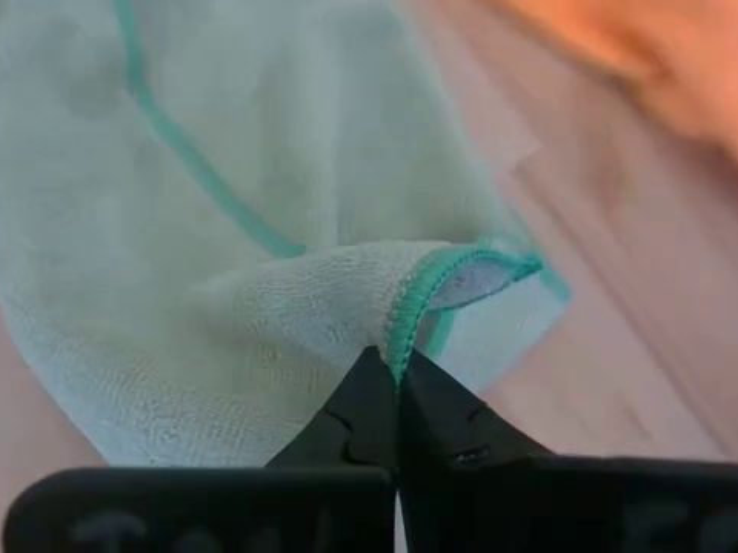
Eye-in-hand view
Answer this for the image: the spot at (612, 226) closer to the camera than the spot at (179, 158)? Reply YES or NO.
NO
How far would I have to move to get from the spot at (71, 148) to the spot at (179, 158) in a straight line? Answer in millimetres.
40 millimetres
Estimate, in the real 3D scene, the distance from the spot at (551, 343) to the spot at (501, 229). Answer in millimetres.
52 millimetres
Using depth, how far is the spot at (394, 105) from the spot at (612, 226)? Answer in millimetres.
114 millimetres
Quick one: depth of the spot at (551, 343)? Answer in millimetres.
214 millimetres
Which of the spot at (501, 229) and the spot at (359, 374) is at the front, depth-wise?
the spot at (359, 374)
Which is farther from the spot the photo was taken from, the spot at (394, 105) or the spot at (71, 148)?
the spot at (394, 105)
